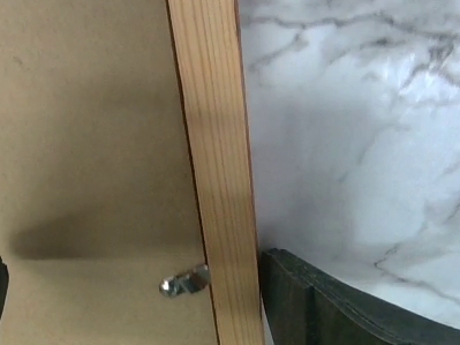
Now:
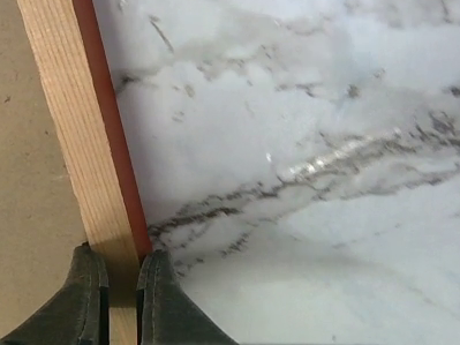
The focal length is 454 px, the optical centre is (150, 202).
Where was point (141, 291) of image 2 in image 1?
on the gripper
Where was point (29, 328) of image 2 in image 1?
on the gripper
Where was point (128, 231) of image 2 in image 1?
moved
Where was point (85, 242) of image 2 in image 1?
moved
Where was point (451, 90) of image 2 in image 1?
out of view
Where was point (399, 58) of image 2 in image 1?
out of view
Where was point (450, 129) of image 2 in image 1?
out of view
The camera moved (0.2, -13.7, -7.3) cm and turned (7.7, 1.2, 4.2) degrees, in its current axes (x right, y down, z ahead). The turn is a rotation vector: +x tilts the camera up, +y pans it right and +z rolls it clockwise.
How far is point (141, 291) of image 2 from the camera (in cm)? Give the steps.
Same point in image 1: it moves with the camera, so can't triangulate
Depth ~ 10.6 cm
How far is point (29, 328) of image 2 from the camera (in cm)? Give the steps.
Same point in image 1: it moves with the camera, so can't triangulate
Depth ~ 8.4 cm
